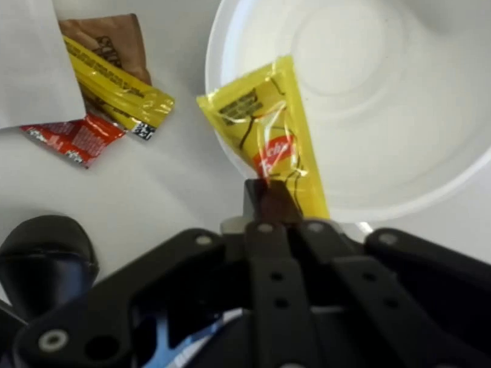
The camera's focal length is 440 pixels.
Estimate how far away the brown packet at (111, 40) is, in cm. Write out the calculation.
Real size ≈ 2.6 cm
Opposite edges: (102, 57), (128, 14)
Apparent size = √((128 - 102)² + (57 - 14)²) = 50 px
Distance = focal length · real size / apparent size = 440 · 2.6 / 50 = 22.9 cm
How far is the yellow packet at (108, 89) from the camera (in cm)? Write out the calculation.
Real size ≈ 2.4 cm
Opposite edges: (98, 107), (120, 69)
Apparent size = √((120 - 98)² + (107 - 69)²) = 44 px
Distance = focal length · real size / apparent size = 440 · 2.4 / 44 = 24.0 cm
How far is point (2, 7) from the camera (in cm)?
21.7
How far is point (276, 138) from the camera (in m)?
0.160
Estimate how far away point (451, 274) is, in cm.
10.5
